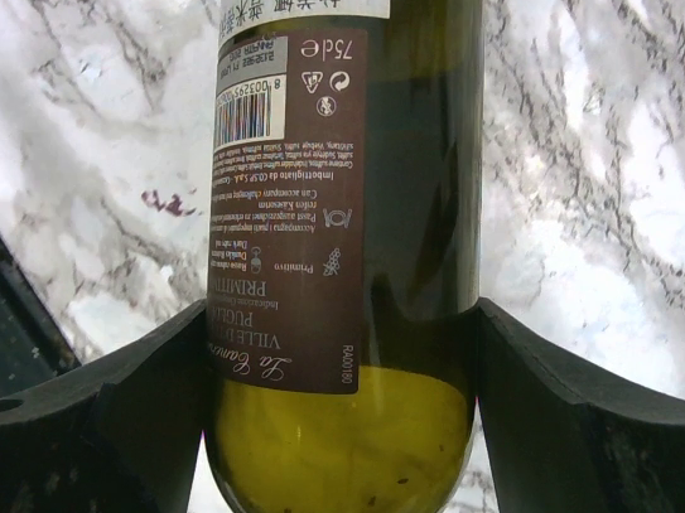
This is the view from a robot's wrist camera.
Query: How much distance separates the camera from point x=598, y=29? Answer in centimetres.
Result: 17.6 cm
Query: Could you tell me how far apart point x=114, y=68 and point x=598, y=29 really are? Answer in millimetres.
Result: 196 mm
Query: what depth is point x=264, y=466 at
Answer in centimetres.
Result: 10.6 cm
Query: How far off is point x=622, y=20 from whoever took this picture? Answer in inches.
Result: 6.8 in
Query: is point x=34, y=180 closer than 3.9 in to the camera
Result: nope
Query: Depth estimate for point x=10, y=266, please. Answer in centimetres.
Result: 25.8 cm
